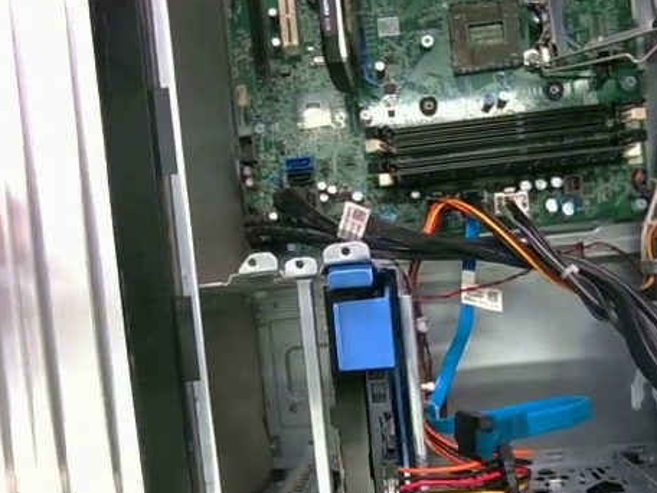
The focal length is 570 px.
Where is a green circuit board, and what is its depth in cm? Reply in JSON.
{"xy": [428, 18], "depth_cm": 35.0}
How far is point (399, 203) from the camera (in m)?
0.355
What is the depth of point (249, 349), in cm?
35.8
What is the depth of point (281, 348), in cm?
37.8
